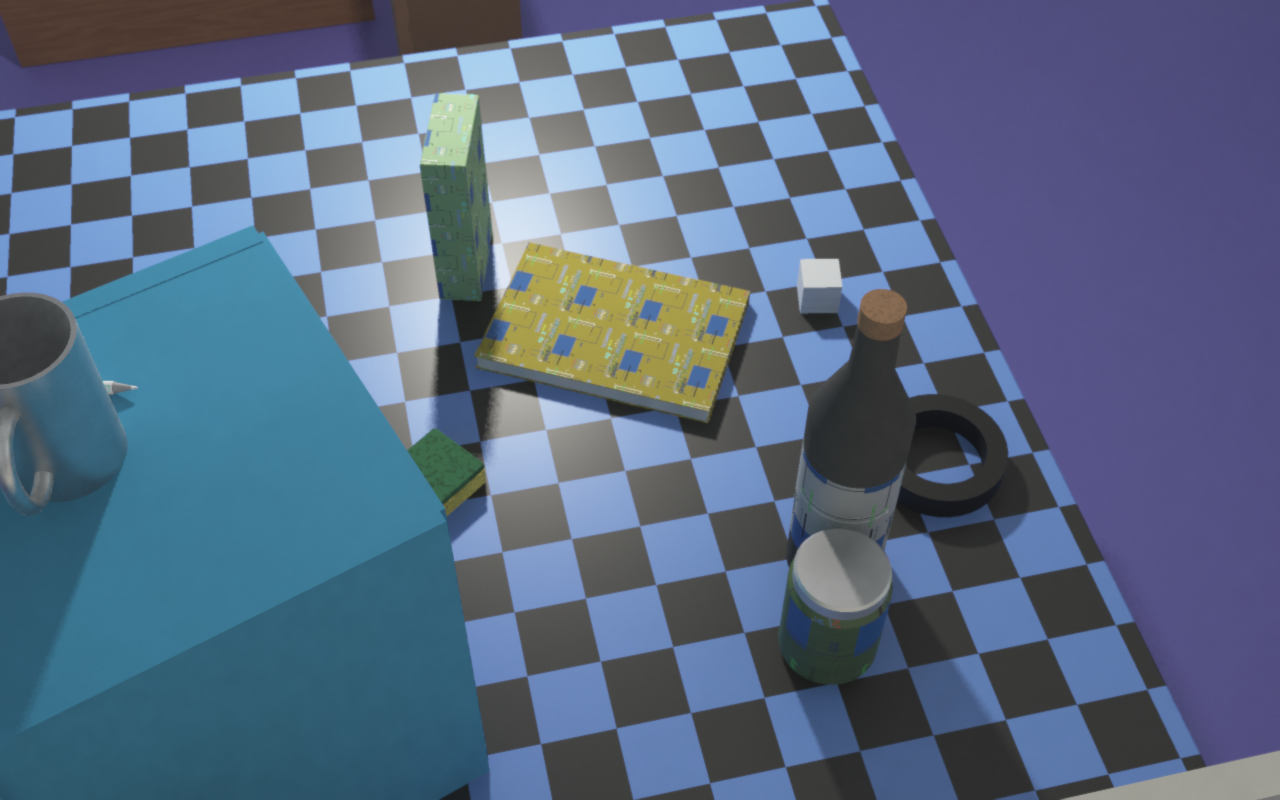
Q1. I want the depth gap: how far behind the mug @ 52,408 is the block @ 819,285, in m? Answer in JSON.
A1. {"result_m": 0.56}

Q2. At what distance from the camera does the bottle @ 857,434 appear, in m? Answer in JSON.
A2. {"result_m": 1.02}

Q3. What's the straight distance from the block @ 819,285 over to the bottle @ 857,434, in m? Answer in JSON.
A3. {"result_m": 0.34}

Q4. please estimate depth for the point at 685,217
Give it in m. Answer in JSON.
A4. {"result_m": 1.43}

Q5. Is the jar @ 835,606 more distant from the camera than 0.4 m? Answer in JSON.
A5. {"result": true}

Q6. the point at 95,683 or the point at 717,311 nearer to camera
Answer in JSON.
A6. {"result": "point at 95,683"}

